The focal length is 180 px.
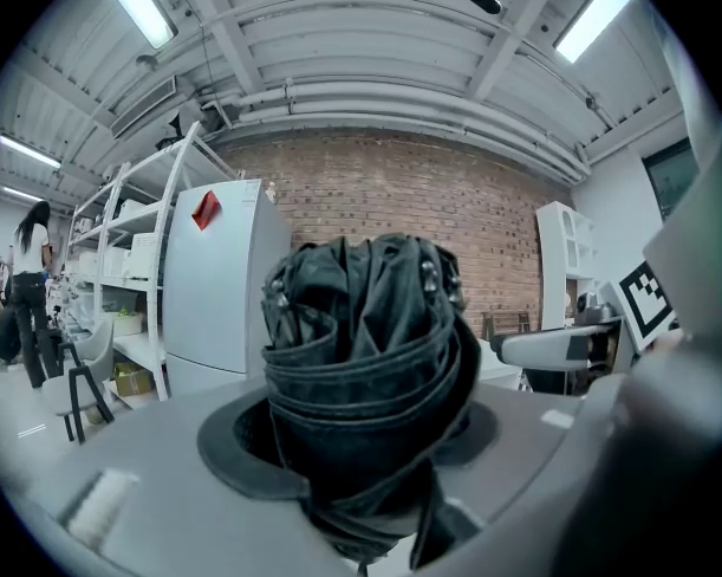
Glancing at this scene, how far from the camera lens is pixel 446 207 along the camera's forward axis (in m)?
1.346

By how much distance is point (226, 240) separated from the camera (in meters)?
0.634

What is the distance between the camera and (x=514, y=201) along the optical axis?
4.625ft

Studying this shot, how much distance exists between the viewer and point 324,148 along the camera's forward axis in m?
1.305

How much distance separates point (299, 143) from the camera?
129.6 centimetres

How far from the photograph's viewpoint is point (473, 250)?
1349mm

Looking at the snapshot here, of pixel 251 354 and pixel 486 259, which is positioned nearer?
pixel 251 354

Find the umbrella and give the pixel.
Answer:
(364, 363)

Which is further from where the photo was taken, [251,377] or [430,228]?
[430,228]

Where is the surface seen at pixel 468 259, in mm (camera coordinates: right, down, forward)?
(890, -237, 1343)

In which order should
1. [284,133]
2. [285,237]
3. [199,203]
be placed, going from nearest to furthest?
[199,203]
[285,237]
[284,133]

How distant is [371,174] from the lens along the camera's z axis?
1.317 metres

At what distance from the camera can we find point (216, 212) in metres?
0.627

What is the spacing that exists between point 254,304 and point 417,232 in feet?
3.962

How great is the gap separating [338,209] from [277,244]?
1.896 ft

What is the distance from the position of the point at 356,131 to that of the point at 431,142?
731mm

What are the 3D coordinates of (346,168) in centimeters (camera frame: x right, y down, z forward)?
(-11.4, -99.6, 130.8)

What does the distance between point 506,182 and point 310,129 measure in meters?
2.053
